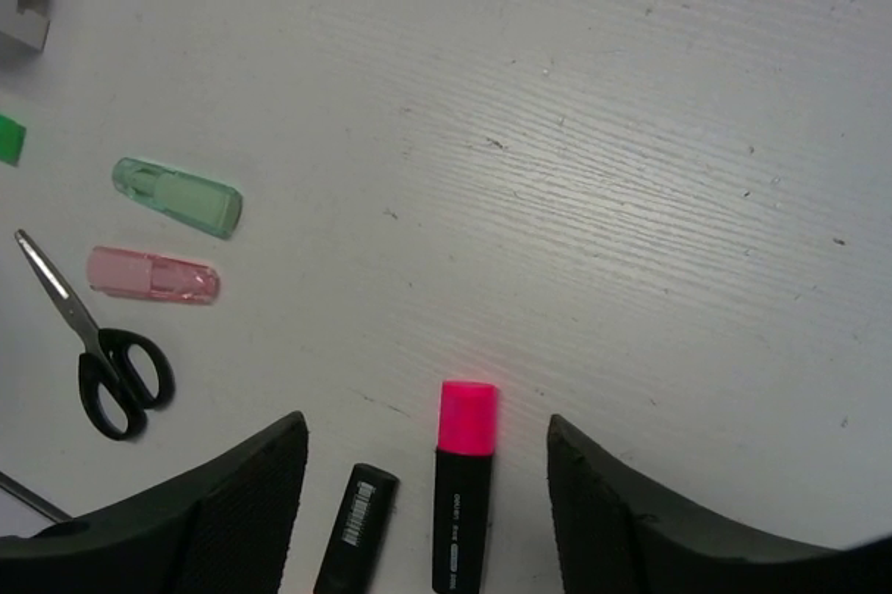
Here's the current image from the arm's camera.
Which is nearer the gripper: the green cap, or the scissors?
Answer: The scissors.
